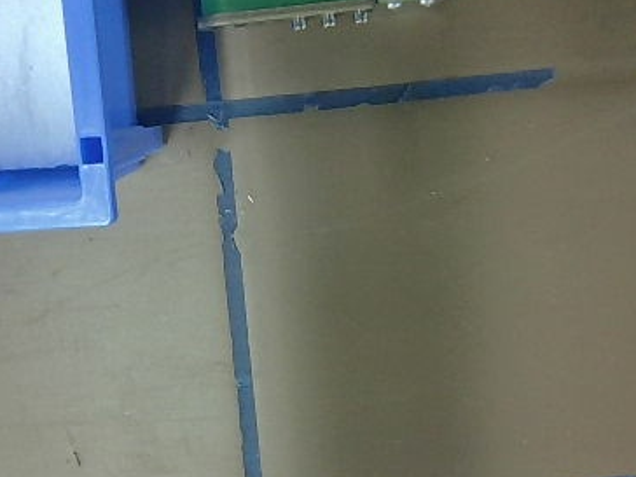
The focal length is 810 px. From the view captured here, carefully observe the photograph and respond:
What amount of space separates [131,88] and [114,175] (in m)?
0.128

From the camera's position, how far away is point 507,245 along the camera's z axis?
461 mm

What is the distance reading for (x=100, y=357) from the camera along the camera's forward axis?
46.1cm

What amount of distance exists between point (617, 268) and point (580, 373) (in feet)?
0.208

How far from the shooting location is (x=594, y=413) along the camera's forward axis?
0.479m

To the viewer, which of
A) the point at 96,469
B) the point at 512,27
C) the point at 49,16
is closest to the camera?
the point at 49,16

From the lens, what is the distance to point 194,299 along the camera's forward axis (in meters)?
0.458

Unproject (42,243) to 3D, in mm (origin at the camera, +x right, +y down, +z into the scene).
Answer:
(-155, 3, 449)

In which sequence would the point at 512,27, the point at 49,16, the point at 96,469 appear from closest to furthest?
1. the point at 49,16
2. the point at 512,27
3. the point at 96,469

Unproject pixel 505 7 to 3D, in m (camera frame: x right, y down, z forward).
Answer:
(0.100, -0.124, 0.441)

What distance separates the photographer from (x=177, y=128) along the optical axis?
44.3cm

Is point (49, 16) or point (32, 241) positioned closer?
point (49, 16)

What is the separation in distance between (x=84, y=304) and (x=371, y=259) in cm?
16.5

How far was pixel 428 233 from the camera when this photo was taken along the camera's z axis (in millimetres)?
458

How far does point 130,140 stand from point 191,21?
87 millimetres

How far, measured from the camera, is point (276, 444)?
47.4 centimetres

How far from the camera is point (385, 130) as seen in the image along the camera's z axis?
0.448m

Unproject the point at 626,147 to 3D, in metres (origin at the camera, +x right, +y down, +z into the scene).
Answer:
(0.169, -0.050, 0.456)

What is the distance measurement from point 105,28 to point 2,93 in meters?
0.076

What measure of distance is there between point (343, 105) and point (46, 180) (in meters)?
0.164

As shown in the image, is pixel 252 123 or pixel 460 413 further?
pixel 460 413

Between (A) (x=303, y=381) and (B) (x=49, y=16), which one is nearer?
(B) (x=49, y=16)

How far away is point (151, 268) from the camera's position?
1.491 ft
